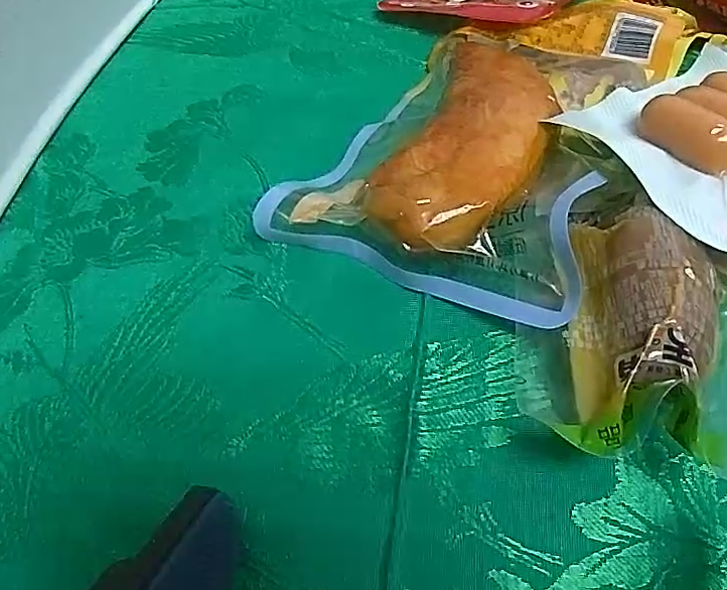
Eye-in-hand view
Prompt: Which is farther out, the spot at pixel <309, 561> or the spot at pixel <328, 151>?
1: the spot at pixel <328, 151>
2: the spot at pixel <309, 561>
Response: 1

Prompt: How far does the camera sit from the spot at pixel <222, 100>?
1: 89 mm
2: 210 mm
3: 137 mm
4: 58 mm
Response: 2

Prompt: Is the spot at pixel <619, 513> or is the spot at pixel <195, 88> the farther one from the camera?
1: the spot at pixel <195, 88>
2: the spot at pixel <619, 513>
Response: 1

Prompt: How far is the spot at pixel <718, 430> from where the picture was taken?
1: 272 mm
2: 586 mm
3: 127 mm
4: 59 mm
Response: 3

